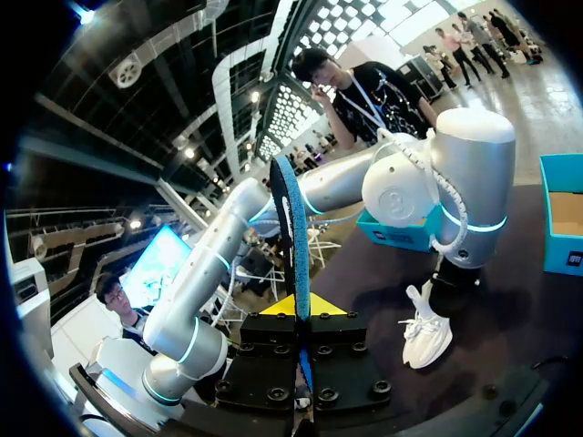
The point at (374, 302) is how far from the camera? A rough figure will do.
About 62 cm.
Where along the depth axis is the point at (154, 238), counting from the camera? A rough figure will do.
About 151 cm.
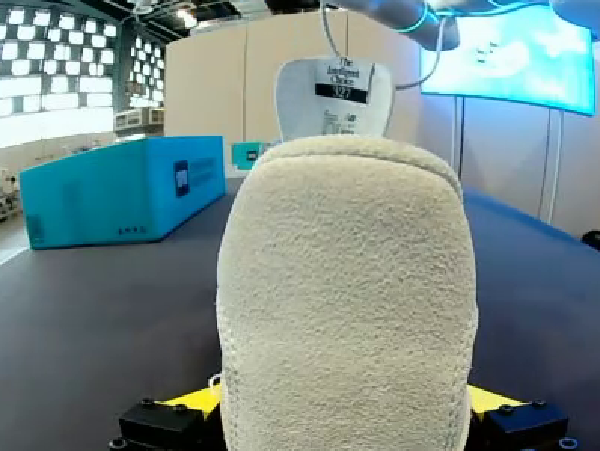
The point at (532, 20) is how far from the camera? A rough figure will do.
About 114 cm.
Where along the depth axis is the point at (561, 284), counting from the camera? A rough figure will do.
About 24 cm.
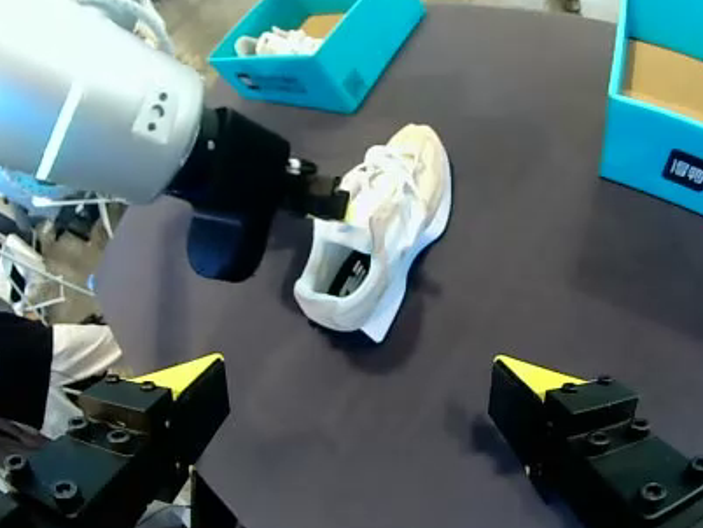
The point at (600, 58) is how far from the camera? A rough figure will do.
About 41 cm.
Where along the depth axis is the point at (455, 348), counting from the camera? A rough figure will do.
About 39 cm.
